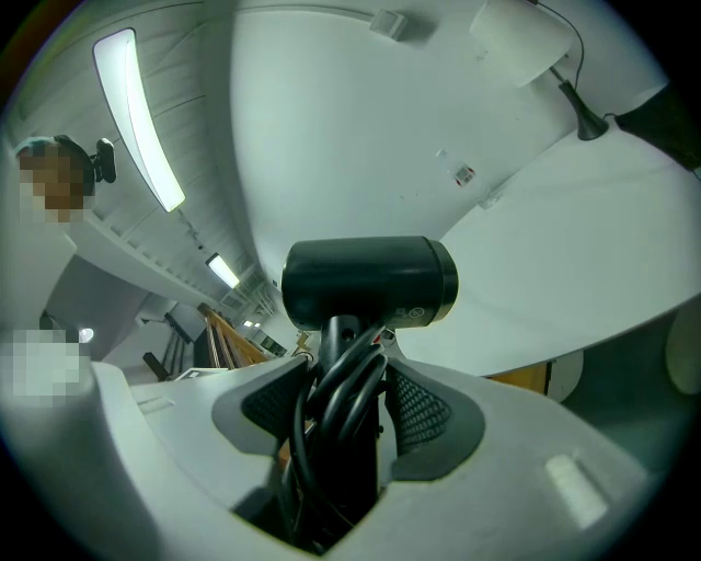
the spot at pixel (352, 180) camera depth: 72 cm
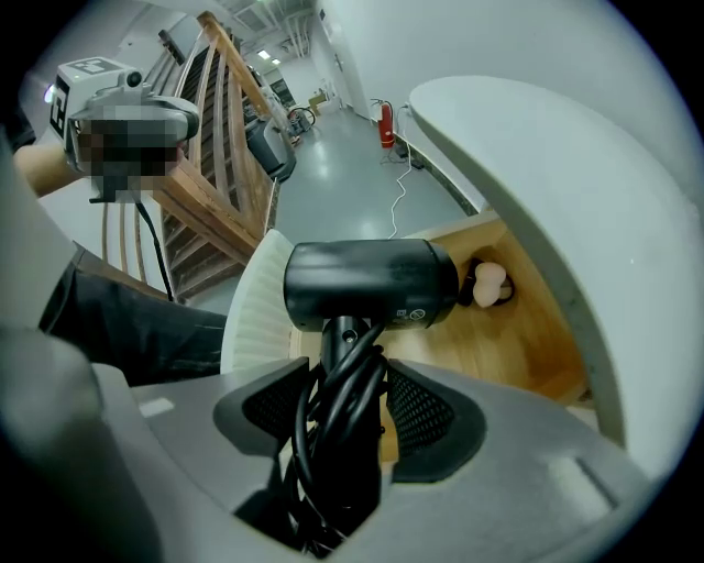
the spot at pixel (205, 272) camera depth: 122 cm
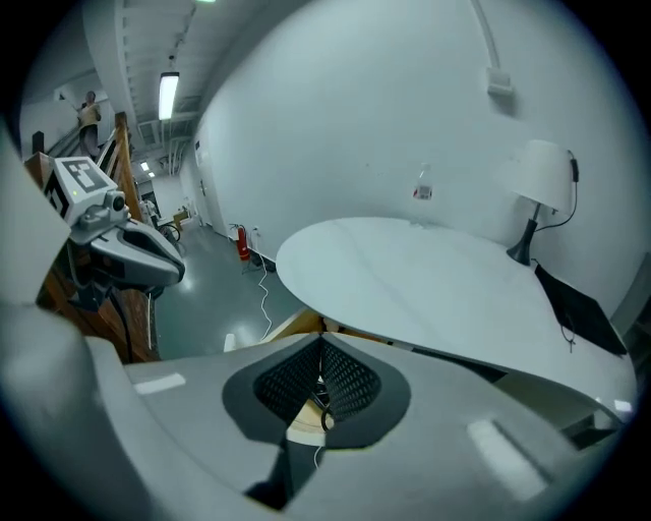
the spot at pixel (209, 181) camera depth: 220 cm
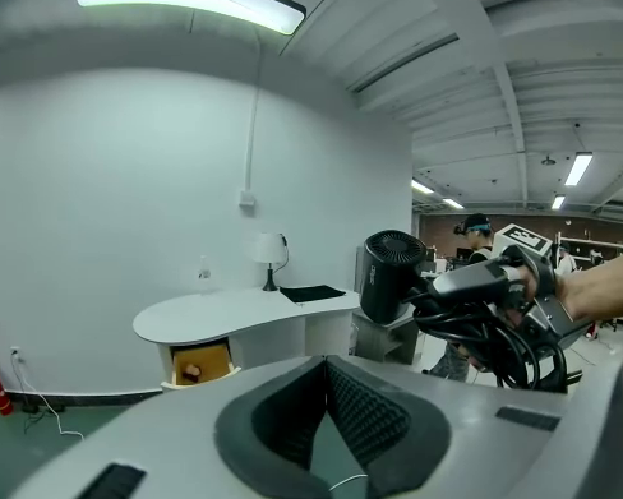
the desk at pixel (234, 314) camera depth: 80 cm
